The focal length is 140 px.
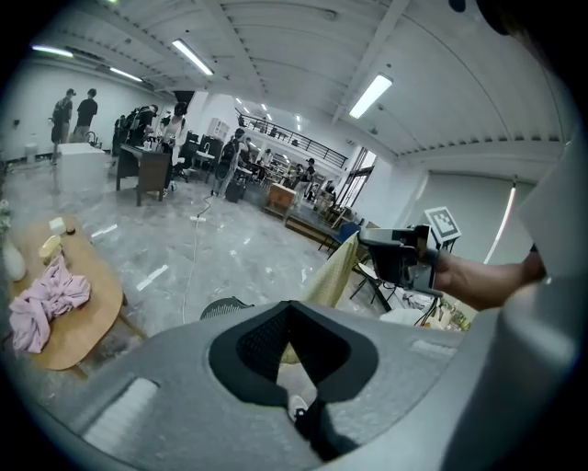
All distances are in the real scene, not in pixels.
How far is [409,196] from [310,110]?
2921mm

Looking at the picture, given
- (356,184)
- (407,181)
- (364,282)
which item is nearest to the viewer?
(364,282)

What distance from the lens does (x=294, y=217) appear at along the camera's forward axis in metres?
3.475

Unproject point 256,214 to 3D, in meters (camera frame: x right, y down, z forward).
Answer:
(-0.772, -0.417, 2.996)

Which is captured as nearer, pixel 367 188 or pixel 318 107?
pixel 318 107

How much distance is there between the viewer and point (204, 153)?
312.5 cm

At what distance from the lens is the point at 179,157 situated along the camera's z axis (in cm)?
271.1

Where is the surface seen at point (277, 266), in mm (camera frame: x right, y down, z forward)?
(-177, 415, 1734)

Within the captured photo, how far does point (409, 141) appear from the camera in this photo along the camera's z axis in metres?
2.011

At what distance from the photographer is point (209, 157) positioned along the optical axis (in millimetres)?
3127

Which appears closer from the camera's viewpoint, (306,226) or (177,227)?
(177,227)

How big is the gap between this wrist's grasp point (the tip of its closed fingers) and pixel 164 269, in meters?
1.387

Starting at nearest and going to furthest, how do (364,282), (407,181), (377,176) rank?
(364,282) → (407,181) → (377,176)

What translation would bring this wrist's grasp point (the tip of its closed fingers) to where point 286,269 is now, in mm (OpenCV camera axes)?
(-80, 412, 1634)

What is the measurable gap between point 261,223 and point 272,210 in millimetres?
784

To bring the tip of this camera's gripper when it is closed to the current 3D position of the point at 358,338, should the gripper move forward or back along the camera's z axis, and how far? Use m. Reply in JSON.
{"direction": "back", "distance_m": 0.055}

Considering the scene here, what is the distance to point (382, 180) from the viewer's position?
10.992 ft

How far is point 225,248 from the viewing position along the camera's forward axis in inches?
61.52

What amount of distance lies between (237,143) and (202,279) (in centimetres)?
277.3

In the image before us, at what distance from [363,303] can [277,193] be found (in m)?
2.752

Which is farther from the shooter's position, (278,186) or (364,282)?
(278,186)

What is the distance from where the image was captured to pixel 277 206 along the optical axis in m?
3.375

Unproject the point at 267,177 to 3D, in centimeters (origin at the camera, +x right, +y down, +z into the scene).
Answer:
(-72.3, -170.8, 398.9)

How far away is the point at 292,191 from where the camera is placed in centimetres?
316.0

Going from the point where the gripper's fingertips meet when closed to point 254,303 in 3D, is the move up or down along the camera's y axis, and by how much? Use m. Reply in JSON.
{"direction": "down", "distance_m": 0.550}

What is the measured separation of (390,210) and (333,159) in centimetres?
256.2

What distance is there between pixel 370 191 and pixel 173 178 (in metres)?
5.443
